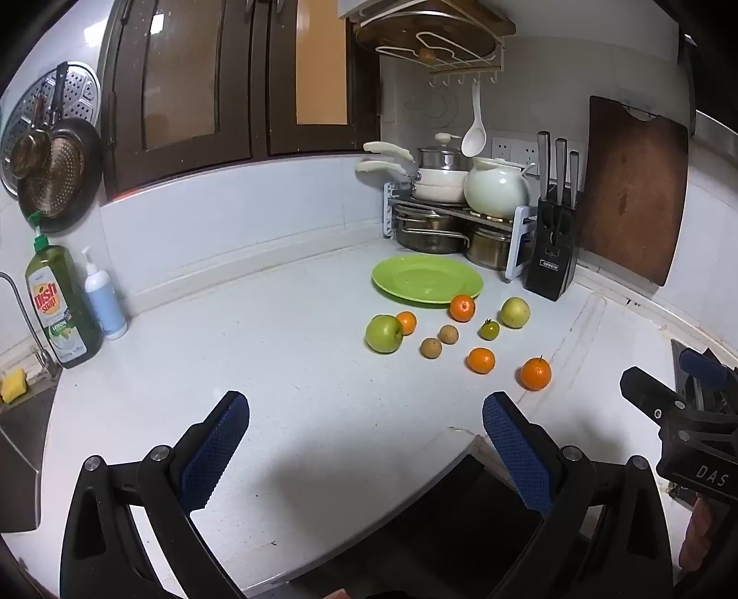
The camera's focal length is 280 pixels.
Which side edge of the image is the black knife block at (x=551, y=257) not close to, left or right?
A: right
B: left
B
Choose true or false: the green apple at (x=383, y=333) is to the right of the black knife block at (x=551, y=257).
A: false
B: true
A
